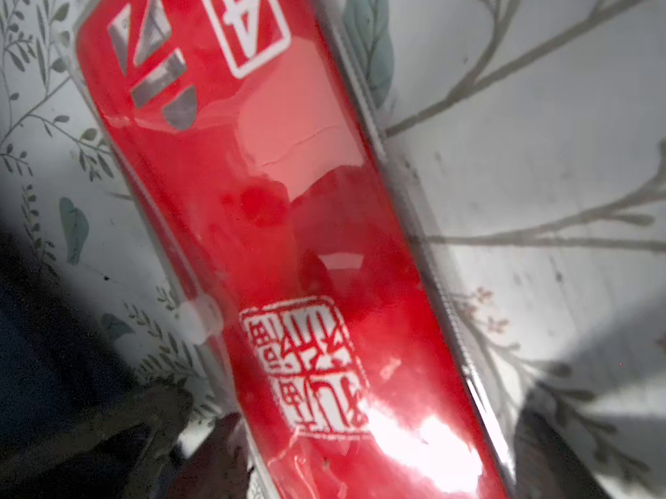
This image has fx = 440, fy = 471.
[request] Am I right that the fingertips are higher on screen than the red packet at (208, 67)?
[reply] no
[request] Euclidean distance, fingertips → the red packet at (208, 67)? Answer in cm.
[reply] 8.5
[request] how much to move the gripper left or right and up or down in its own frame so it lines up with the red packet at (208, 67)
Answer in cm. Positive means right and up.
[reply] (-3.8, 6.5)
